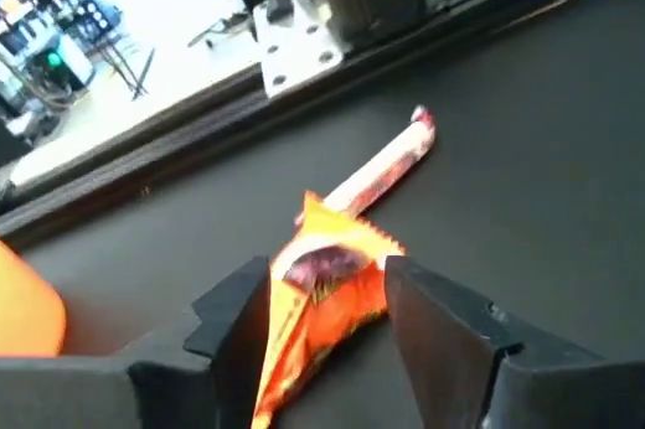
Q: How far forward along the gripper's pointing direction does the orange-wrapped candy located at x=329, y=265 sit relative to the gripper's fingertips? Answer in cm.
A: 2.5 cm
